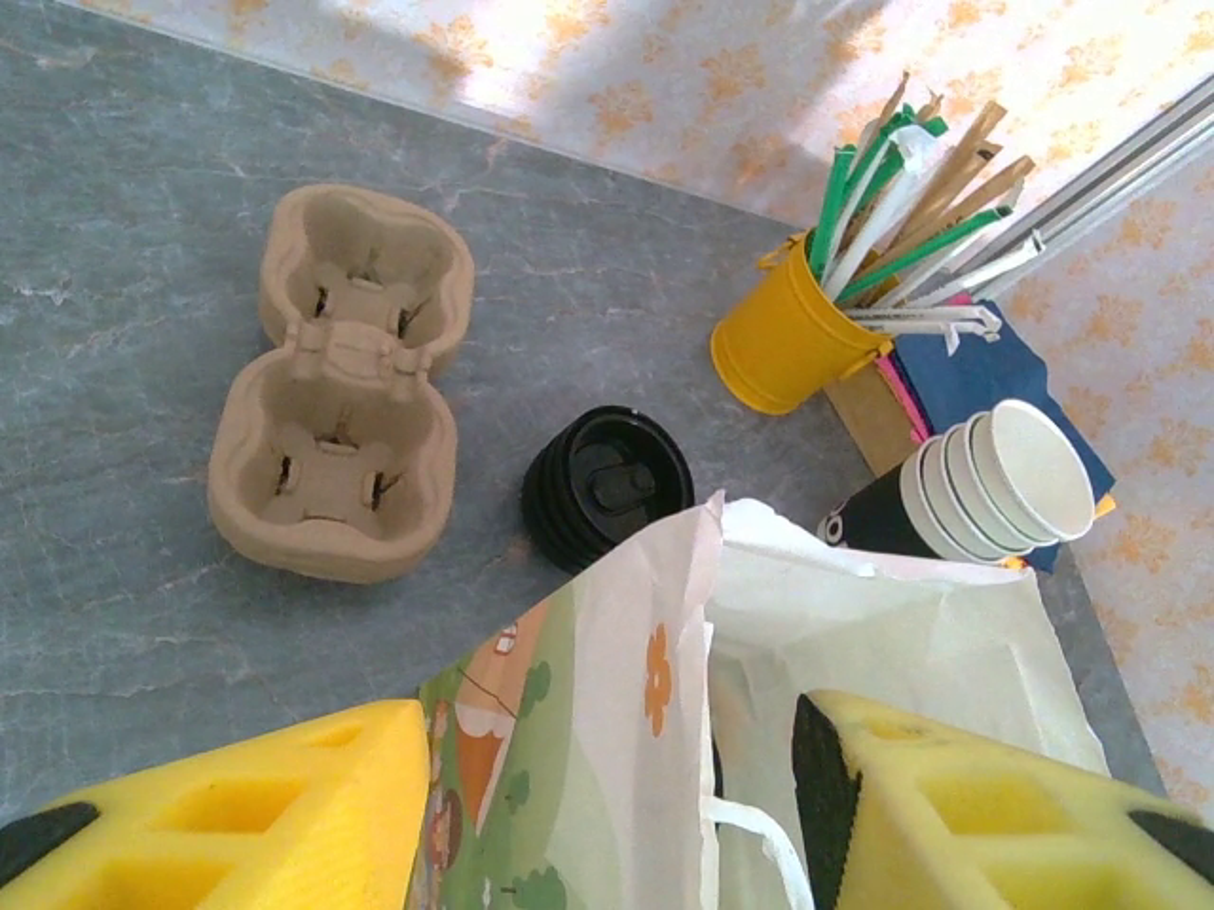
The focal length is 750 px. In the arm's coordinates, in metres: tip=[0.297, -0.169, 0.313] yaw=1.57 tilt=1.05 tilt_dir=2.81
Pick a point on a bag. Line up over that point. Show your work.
Bag: at (575, 728)
Spot straight below the gripper: (279, 835)
Gap right in the picture ≈ 0.047 m
Gap up in the picture ≈ 0.019 m
Picture right, in the arm's axes = (cos(yaw), sin(yaw)) = (cos(1.57), sin(1.57)) = (0.001, 1.000)
Picture up, in the arm's axes = (-sin(yaw), cos(yaw)) = (-1.000, 0.001)
Move = gap right × picture right + gap up × picture up = 0.047 × (0.001, 1.000) + 0.019 × (-1.000, 0.001) = (-0.019, 0.047) m
New position = tip + move = (0.297, -0.169) + (-0.019, 0.047) = (0.278, -0.122) m
Distance to move = √((-0.019)² + 0.047²) = 0.051 m
Already lined up (within 0.02 m)? 0.051 ≥ 0.02, so no
